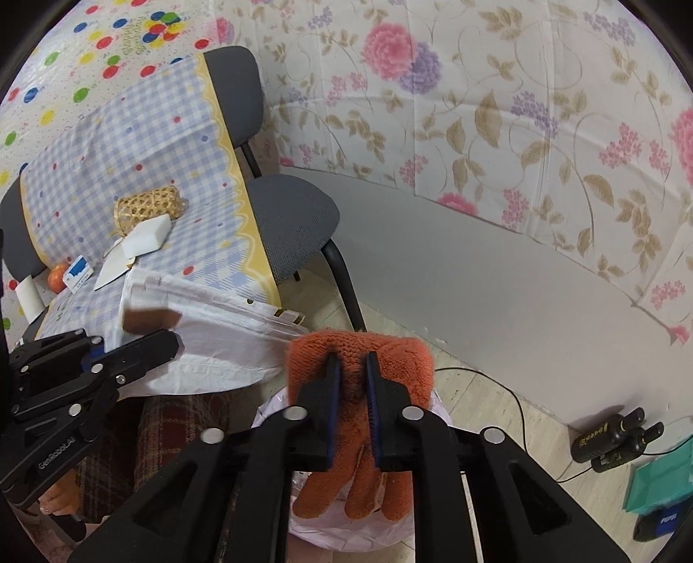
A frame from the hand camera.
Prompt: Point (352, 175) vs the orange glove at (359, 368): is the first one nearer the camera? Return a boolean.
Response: false

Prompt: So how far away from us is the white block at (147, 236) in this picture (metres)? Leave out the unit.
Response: 0.316

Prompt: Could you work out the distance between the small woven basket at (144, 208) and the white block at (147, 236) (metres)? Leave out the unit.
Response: 0.119

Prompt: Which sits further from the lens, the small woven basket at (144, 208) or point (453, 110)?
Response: small woven basket at (144, 208)

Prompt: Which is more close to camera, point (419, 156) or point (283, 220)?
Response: point (283, 220)

